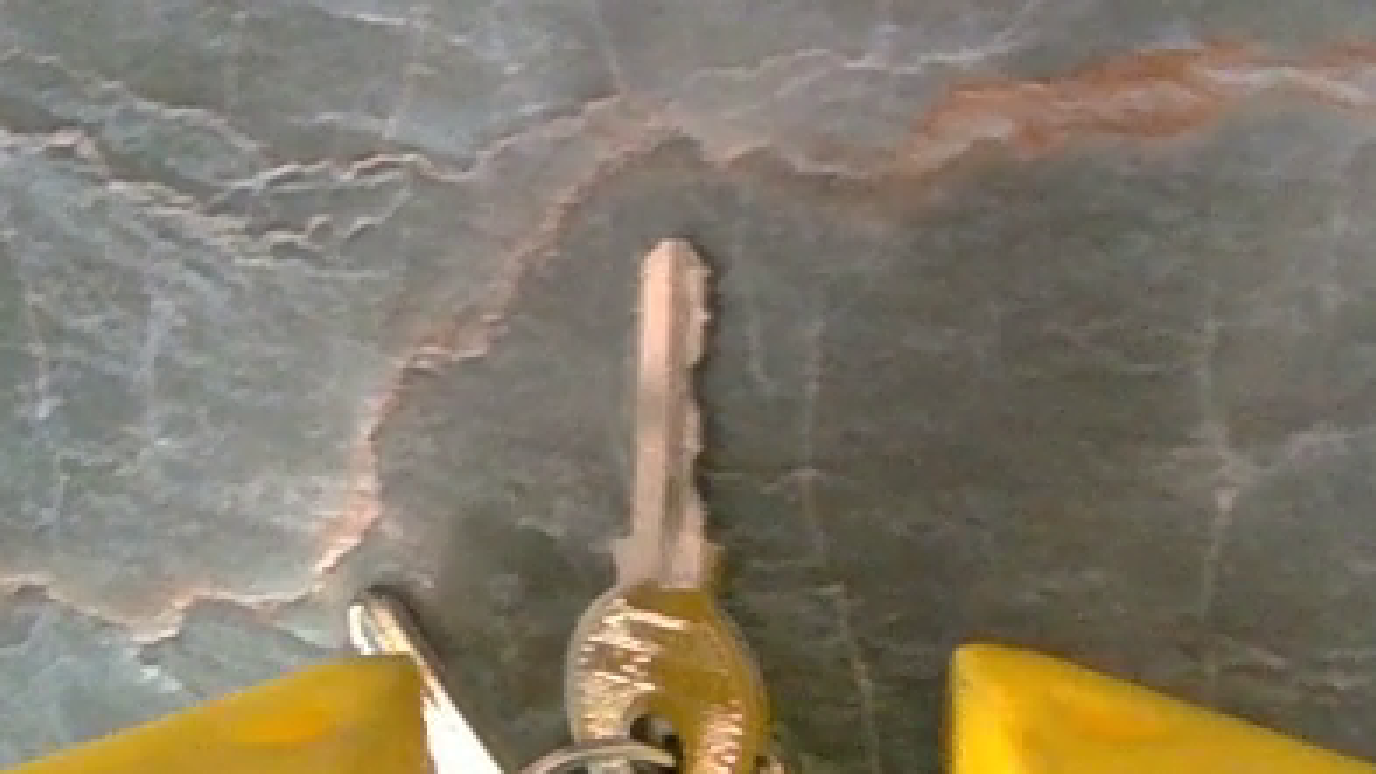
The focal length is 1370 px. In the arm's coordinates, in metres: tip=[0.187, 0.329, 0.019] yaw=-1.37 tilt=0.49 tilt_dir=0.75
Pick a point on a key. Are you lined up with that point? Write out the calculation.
Key: at (666, 394)
Where the gripper would land: (695, 714)
Offset right in the image ≈ -0.003 m
Offset up in the image ≈ 0.022 m
Image right, in the arm's axes = (cos(yaw), sin(yaw)) = (cos(-1.37), sin(-1.37)) = (0.199, -0.980)
Image up, in the arm's axes = (-sin(yaw), cos(yaw)) = (0.980, 0.199)
Move = offset right × image right + offset up × image up = -0.003 × (0.199, -0.980) + 0.022 × (0.980, 0.199) = (0.021, 0.007) m
Target = tip + move = (0.187, 0.329) + (0.021, 0.007) = (0.208, 0.336) m
Length of the move = √(0.021² + 0.007²) = 0.022 m
Lined up (within 0.02 m)? 0.022 ≥ 0.02, so no
